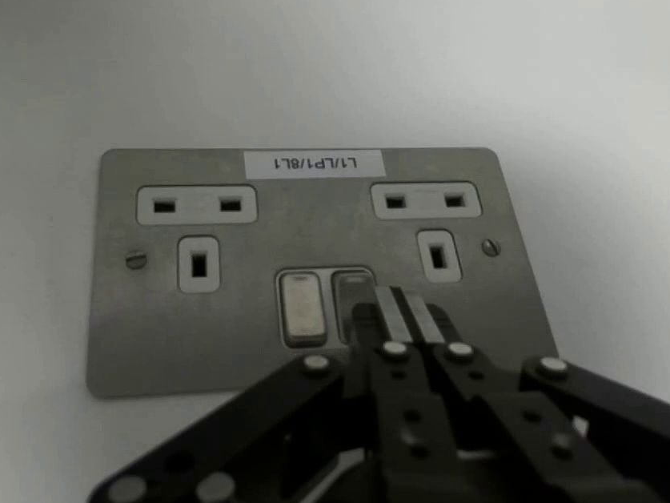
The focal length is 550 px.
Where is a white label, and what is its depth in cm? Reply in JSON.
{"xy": [314, 164], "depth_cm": 20.0}
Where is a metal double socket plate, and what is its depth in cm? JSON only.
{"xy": [312, 234], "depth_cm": 18.7}
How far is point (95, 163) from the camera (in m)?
0.190
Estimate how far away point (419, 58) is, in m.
0.228
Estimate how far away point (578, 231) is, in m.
0.200
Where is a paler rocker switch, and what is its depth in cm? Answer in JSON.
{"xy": [303, 306], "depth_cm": 17.5}
